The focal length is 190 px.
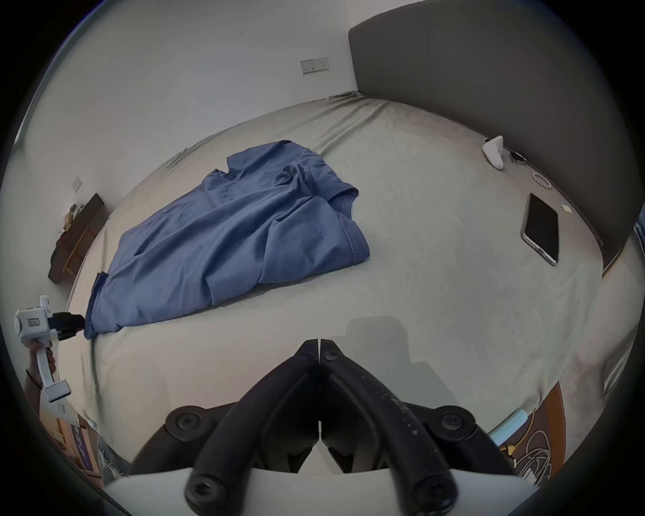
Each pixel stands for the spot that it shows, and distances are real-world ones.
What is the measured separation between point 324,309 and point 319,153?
32.5 cm

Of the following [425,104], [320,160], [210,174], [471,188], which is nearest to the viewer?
[471,188]

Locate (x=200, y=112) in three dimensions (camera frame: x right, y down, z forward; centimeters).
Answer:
(-78.5, -94.1, 81.2)

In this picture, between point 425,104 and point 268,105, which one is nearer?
point 425,104

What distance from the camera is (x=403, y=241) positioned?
19.8cm

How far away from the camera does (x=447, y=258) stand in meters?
0.174

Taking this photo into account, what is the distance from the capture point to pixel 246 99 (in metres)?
0.863

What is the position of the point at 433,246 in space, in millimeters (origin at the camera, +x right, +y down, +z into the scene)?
(121, -14, 187)

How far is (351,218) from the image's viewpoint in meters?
0.233

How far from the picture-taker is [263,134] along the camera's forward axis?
1.917ft

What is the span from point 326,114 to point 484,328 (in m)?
0.810

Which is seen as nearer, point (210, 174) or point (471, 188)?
point (471, 188)

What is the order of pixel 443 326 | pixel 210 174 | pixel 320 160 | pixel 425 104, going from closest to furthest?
pixel 443 326
pixel 320 160
pixel 210 174
pixel 425 104

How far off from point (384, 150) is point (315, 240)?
279mm

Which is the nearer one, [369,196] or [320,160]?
[369,196]

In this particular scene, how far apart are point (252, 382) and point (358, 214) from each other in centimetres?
22.0

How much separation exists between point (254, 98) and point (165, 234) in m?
1.126

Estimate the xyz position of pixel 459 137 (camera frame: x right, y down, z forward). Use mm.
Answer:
(361, -320, 351)

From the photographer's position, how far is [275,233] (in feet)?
0.621

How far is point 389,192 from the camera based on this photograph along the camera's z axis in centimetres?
25.2

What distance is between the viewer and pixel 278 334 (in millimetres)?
163

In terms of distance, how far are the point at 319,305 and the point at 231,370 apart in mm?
108

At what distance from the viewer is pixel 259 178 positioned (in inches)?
12.42
